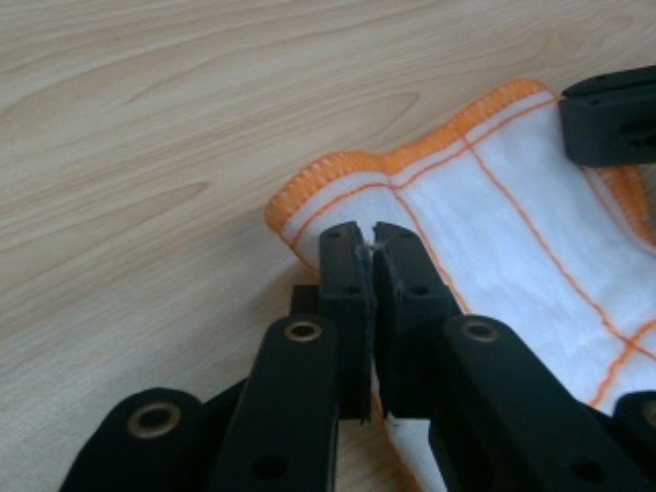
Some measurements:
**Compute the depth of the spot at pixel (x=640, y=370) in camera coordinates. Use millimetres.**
119

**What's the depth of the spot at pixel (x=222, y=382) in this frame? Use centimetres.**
12.0

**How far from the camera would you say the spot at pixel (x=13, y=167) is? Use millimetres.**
143

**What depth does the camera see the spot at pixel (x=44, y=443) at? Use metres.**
0.107

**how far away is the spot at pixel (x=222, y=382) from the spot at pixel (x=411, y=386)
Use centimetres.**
6.1

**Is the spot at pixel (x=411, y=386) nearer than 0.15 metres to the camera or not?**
yes

